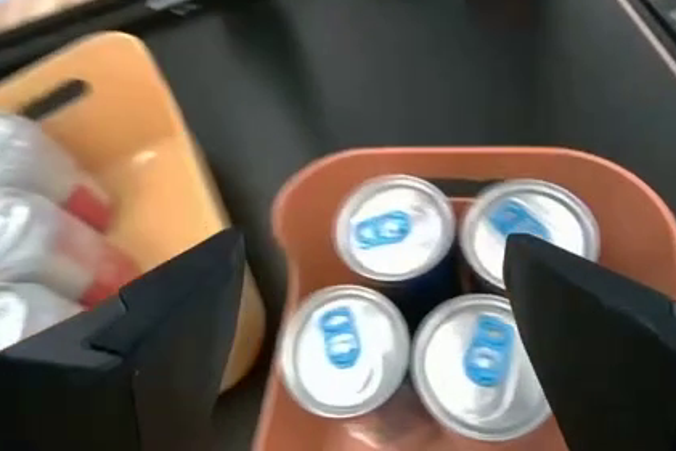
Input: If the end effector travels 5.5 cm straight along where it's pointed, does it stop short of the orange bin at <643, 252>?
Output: yes
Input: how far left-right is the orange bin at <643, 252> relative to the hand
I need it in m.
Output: right 0.132 m
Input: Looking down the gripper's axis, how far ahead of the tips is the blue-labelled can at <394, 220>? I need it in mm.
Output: 112 mm
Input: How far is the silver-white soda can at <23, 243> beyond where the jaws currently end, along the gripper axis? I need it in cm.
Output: 17.7 cm
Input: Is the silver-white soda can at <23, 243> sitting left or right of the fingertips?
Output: left
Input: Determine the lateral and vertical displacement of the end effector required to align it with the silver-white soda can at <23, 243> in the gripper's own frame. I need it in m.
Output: left 0.193 m, then down 0.092 m
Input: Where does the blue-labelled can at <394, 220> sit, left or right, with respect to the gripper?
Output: right
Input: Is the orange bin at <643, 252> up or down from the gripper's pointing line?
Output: down
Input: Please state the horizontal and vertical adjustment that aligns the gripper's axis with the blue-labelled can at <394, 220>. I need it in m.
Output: right 0.018 m, then down 0.045 m
